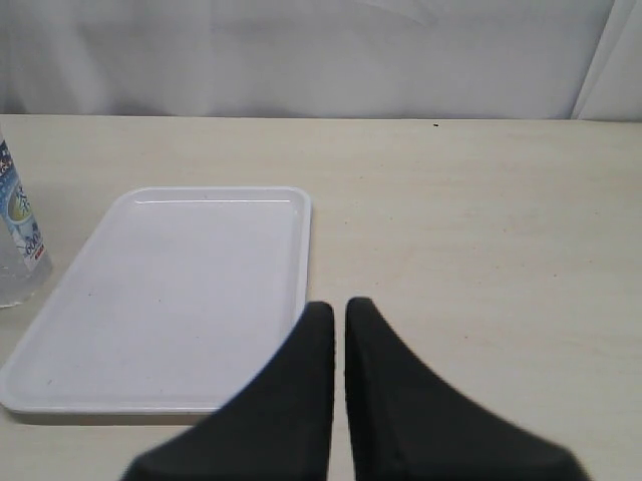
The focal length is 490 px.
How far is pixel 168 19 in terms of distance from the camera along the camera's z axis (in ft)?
2.111

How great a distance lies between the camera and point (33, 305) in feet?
1.302

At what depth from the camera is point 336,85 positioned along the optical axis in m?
0.680

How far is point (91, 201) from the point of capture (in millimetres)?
528

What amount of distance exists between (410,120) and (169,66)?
340mm

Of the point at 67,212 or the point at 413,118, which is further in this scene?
the point at 413,118

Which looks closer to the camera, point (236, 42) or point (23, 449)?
point (23, 449)

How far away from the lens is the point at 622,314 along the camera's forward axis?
377mm

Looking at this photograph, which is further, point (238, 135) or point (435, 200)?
point (238, 135)

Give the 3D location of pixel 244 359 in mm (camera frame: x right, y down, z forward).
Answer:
(-53, 97, 348)

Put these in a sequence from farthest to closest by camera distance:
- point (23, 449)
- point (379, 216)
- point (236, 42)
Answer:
point (236, 42) → point (379, 216) → point (23, 449)

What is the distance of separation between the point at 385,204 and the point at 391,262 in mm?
91

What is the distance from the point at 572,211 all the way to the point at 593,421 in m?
0.239

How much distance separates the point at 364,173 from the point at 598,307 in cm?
26.8

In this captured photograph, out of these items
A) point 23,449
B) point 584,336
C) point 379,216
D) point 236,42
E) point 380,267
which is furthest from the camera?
point 236,42

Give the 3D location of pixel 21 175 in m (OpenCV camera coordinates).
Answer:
(-0.346, -0.052, 0.580)

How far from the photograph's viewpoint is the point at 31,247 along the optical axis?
39.4cm

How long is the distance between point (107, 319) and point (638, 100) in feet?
2.193

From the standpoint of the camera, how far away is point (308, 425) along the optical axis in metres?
0.064

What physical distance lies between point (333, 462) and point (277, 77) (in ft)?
1.712

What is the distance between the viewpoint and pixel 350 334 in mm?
100

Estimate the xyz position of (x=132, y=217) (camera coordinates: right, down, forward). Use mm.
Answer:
(-186, -3, 494)

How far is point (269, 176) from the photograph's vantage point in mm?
561
